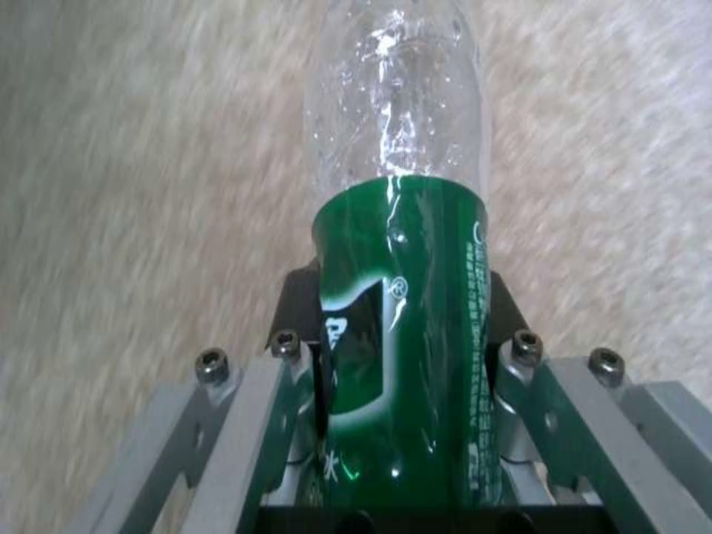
Please tell me the depth of the spot at x=61, y=268 as seen from the camera. Answer in inches. -> 5.2
Estimate the distance from the camera to the spot at x=684, y=368. Answer in inches. -> 6.9
What's the depth to the spot at x=667, y=108? Answer in inches. -> 8.1
Between the spot at x=659, y=264 and the spot at x=291, y=116, what's the distance? Answer in inches. -> 7.5
I need to know which of the spot at x=98, y=138 and the spot at x=570, y=280 is farther from the camera. -> spot at x=570, y=280
What is the distance between the camera and the spot at x=659, y=264? Answer in inches. -> 7.2
